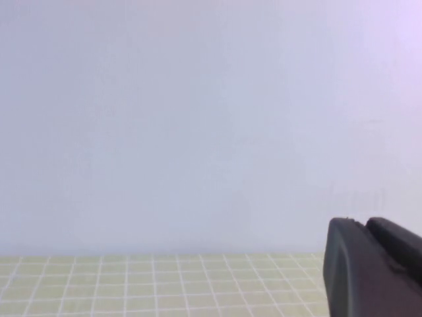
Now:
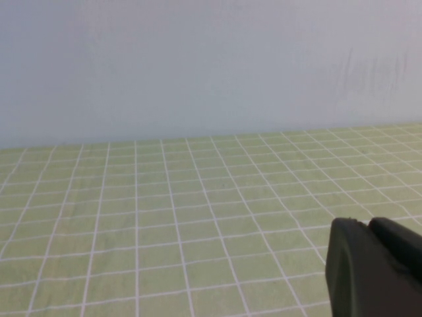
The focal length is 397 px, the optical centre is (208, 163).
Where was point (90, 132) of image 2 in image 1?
[85, 245]
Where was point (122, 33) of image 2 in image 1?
[127, 159]
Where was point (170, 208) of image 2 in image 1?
out of view
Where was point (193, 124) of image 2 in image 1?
[184, 241]
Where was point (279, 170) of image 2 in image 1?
[264, 301]
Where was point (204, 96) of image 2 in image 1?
[196, 217]
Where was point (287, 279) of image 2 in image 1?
out of view
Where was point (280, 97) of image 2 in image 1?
[268, 221]
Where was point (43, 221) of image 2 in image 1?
out of view
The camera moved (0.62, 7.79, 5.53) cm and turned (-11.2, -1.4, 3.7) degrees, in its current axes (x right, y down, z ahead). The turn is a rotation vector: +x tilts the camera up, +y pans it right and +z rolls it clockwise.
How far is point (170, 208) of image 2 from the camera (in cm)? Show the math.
In image 1: out of view, so can't triangulate
Depth by eye ≈ 53.4 cm
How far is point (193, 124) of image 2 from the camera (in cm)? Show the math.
In image 1: (184, 241)
Lens distortion: small
With the camera's turn undone = (184, 241) rotated by (11.2, 1.4, -3.7) degrees = (197, 163)
Parallax in y = 163 - 124 = 39 px
Pixels from centre = 163 - 163 = 0 px
Depth = (focal length × move down - pixels from centre × move ahead) / parallax = (397 × 7.79 - 0 × 5.53) / 39 = (3092.63 - 0) / 39 = 3092.63 / 39 = 79.3 cm
